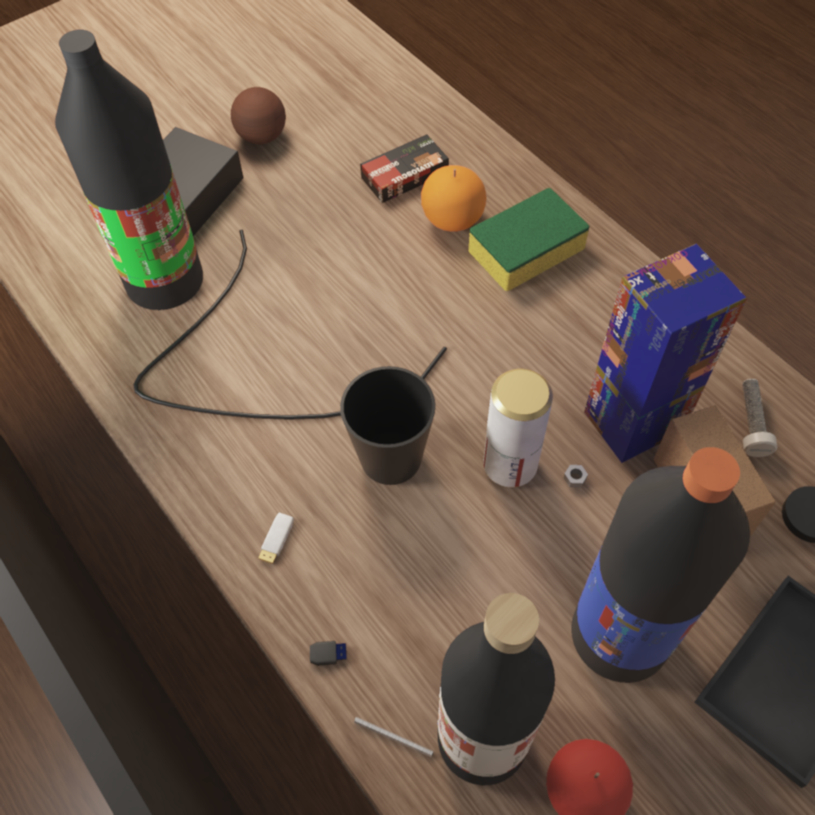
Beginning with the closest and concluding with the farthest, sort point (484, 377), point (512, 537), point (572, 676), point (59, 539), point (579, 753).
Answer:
1. point (579, 753)
2. point (572, 676)
3. point (512, 537)
4. point (484, 377)
5. point (59, 539)

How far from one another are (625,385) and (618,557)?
23.7 cm

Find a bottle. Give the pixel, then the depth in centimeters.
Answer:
(494,693), 58.3 centimeters

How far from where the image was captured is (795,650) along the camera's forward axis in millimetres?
816

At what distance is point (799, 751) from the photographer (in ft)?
2.53

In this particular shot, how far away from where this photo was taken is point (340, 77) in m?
1.22

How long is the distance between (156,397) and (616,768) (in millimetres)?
565

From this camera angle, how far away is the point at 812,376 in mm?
1931

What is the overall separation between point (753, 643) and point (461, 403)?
353mm

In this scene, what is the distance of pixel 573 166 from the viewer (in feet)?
7.39

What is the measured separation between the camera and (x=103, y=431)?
1.88 m

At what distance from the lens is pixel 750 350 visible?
986 mm

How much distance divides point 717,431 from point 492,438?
0.20 metres

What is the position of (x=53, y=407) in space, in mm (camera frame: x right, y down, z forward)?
(-725, -1, 1916)

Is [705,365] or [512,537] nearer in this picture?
[705,365]

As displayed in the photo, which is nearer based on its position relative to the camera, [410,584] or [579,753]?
[579,753]

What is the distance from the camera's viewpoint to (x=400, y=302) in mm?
1025

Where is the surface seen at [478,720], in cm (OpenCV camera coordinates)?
(4.6, 20.1, 60.2)

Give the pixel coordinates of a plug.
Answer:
(276,538)
